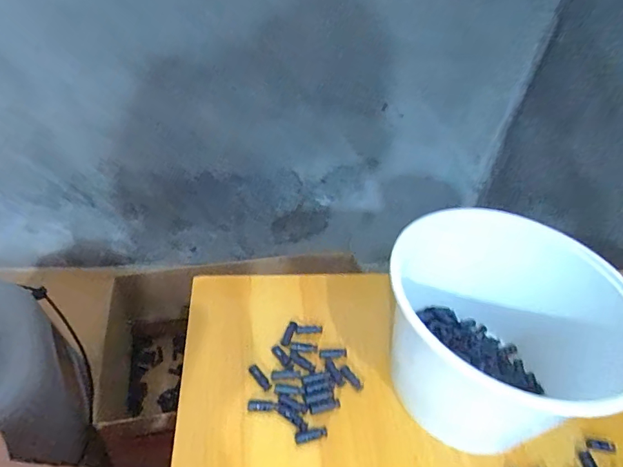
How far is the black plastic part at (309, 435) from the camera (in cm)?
30.6
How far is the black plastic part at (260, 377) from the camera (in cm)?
33.5
